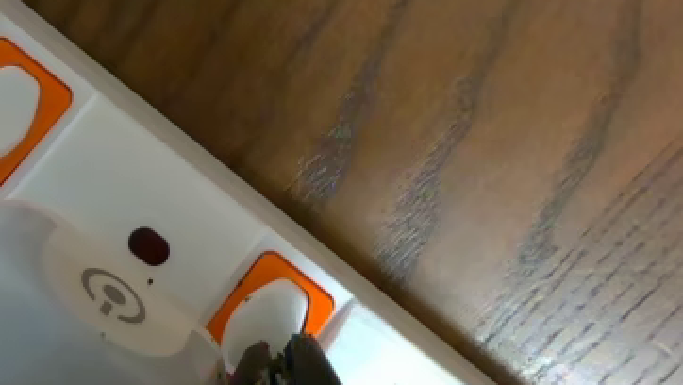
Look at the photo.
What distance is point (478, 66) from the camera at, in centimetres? 11.4 centimetres.
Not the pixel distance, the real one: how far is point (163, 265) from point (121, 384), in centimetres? 3.0 centimetres.
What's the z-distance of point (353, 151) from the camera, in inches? 4.6 inches.
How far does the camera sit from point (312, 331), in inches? 4.0 inches.
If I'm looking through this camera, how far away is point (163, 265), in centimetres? 9.4 centimetres.
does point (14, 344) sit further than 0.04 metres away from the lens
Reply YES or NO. YES.
